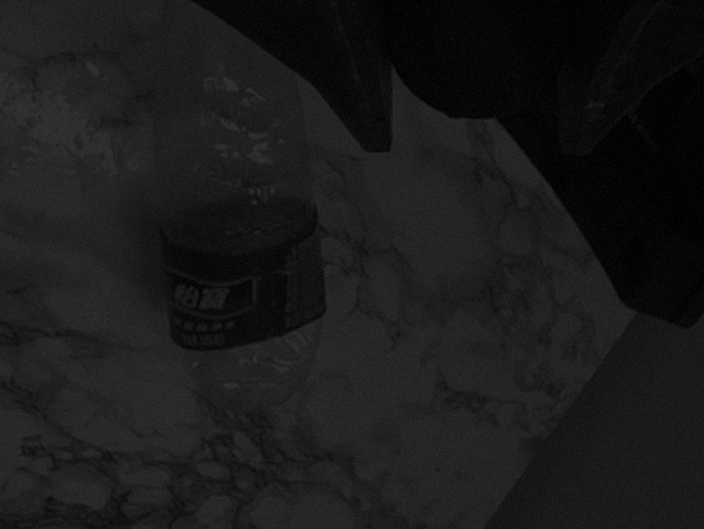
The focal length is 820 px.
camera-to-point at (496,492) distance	0.694 m
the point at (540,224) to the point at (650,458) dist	0.253 m
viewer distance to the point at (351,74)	0.104 m
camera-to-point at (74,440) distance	0.423 m
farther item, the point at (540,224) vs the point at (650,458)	the point at (650,458)
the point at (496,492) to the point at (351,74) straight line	0.641 m
